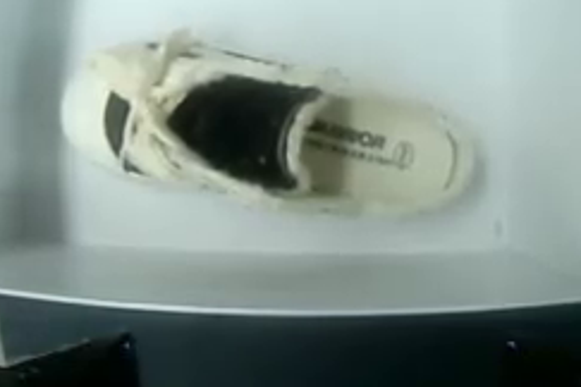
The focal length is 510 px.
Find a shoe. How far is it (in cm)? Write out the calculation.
Pixel: (187, 113)
Endpoints: (251, 202), (283, 65)
Size in pixels = √((283 − 251)² + (202 − 65)²) = 141 px
Real size ≈ 7.4 cm
Depth = focal length × real size / size in pixels = 510 × 7.4 / 141 = 26.8 cm
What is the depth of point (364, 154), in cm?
32.0
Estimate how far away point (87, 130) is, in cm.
29.4
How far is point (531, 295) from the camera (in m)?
0.218
